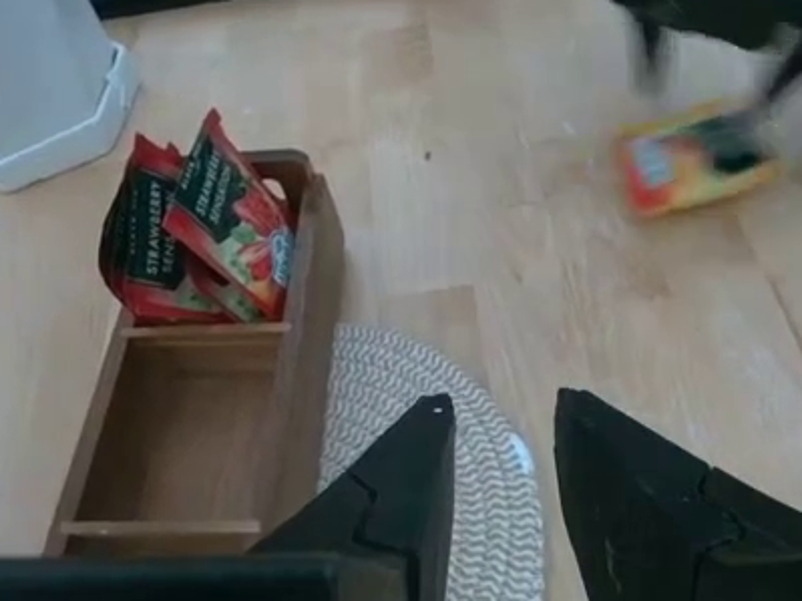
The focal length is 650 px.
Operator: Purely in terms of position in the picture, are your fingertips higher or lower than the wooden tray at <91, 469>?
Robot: The fingertips are higher in the picture.
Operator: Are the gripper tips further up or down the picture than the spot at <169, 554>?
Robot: The gripper tips are further up in the picture.
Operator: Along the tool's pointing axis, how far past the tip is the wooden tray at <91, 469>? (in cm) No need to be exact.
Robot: 10 cm from the fingertips.
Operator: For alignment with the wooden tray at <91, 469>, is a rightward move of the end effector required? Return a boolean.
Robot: False
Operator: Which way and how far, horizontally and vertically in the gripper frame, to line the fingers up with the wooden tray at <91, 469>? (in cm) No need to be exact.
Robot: Shift 13 cm left and 8 cm down.
